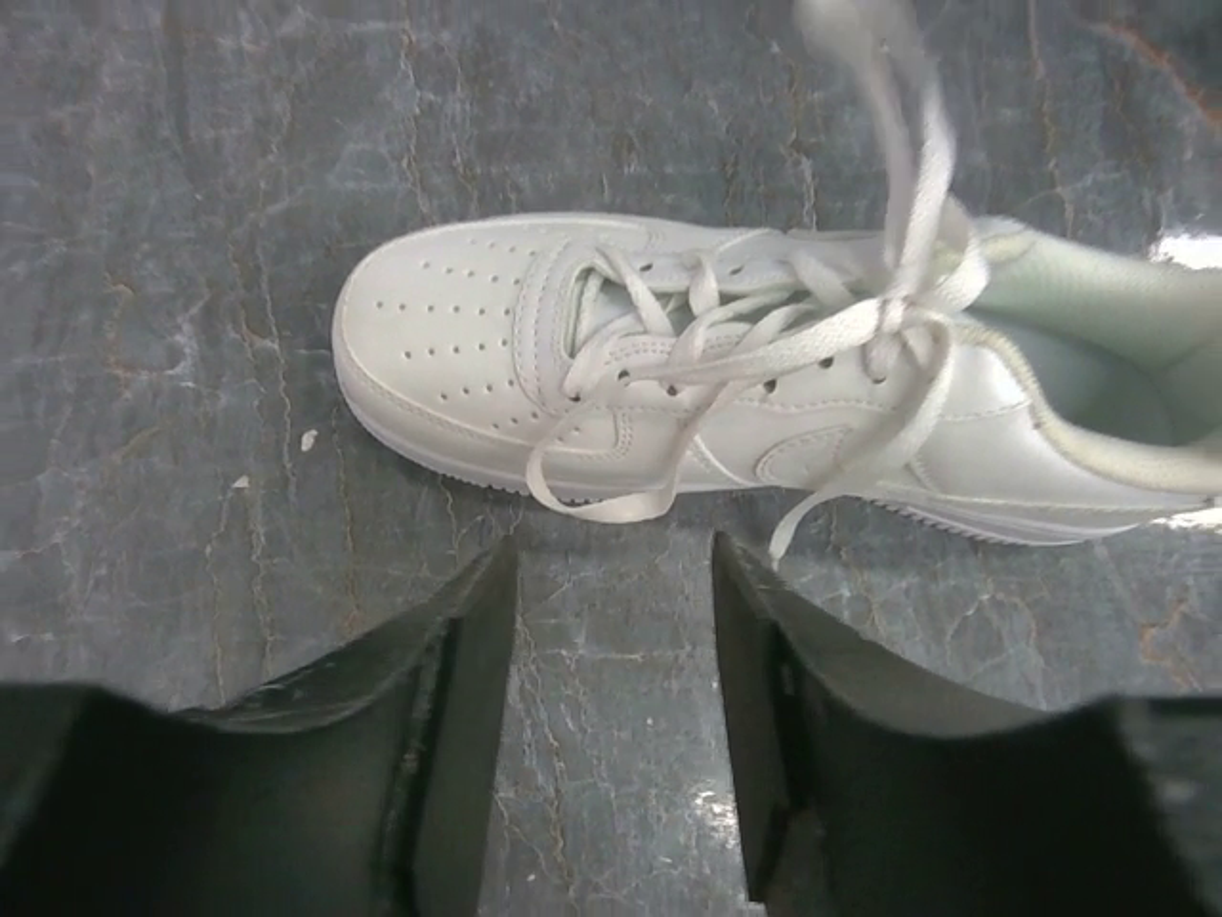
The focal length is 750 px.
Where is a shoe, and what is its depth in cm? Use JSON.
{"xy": [999, 381], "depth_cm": 16.6}
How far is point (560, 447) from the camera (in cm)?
22.0
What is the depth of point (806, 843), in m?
0.078
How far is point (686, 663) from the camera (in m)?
0.261
